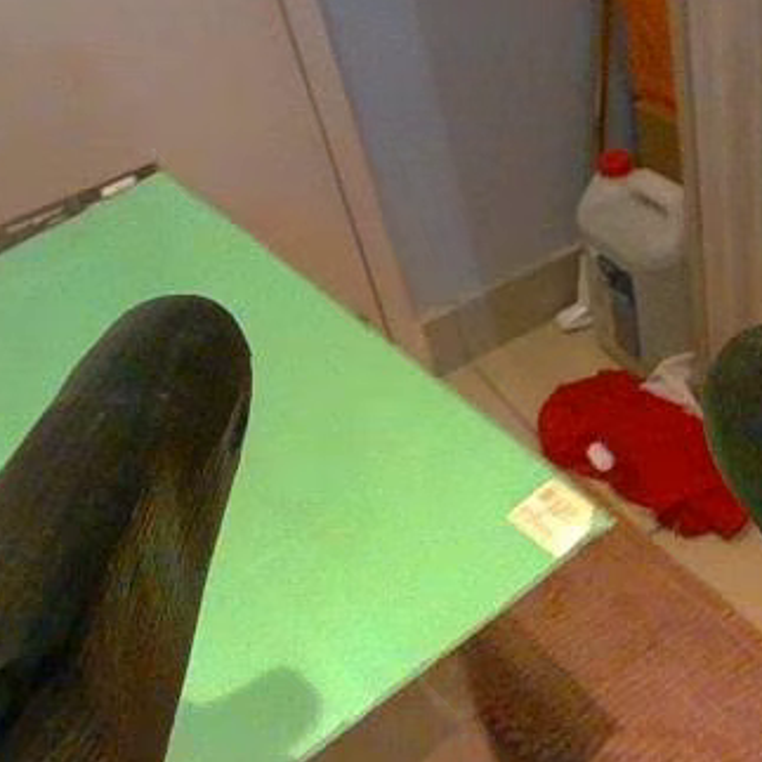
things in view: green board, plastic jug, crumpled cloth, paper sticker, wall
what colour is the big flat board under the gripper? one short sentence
The board is light green.
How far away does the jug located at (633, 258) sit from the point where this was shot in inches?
41.9in
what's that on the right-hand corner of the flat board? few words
a small paper label with print
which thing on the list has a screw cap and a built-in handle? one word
jug
